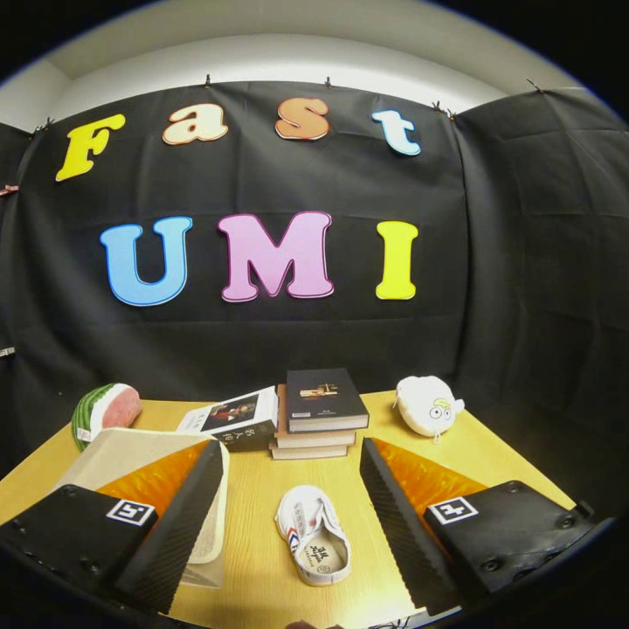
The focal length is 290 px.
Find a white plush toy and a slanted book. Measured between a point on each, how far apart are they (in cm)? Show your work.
White plush toy: at (426, 403), depth ≈ 60.0 cm
Slanted book: at (326, 407), depth ≈ 58.2 cm
Gap across the image ≈ 24.2 cm
Depth gap = 60.0 − 58.2 = 1.8 cm
Straight-line distance = √(gap across the image² + depth gap²) = √(24.2² + 1.8²) = 24.3 cm
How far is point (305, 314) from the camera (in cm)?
94.6
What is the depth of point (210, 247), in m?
0.857
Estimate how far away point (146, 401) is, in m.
0.840
